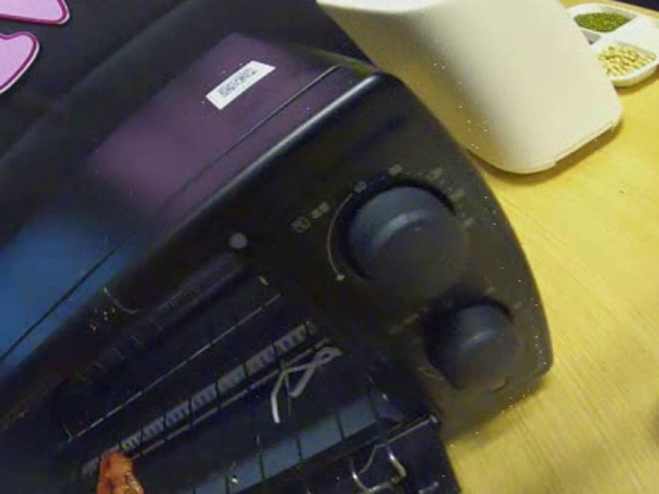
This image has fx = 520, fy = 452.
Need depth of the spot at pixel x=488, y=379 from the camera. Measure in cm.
I'd estimate 19.3 cm.

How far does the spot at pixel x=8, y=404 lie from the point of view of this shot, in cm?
The depth is 15.3 cm.

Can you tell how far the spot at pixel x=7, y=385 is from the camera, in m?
Depth: 0.152 m.

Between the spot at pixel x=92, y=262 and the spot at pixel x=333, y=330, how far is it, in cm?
Approximately 8.7 cm.

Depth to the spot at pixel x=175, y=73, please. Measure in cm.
The camera is 63.0 cm from the spot at pixel x=175, y=73.

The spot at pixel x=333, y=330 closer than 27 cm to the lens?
Yes

